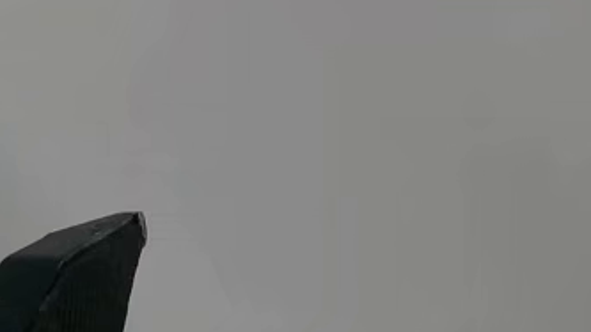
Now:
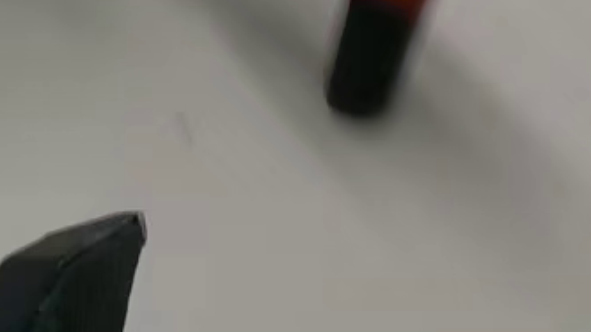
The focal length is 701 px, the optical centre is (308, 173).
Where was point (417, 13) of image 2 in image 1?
moved
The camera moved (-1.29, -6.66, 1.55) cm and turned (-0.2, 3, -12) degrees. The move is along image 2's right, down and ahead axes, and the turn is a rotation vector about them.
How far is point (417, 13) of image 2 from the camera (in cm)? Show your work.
Same point in image 1: it moved, so can't triangulate
Depth by eye ≈ 25.0 cm
